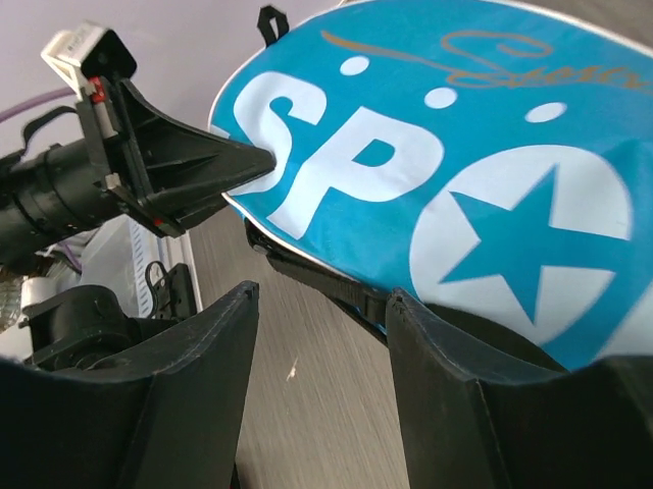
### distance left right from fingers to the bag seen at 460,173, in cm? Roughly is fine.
7 centimeters to the right

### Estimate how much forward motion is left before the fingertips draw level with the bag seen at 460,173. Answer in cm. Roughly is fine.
approximately 8 centimeters

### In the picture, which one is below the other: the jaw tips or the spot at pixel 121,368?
the spot at pixel 121,368

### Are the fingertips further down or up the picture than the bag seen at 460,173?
down

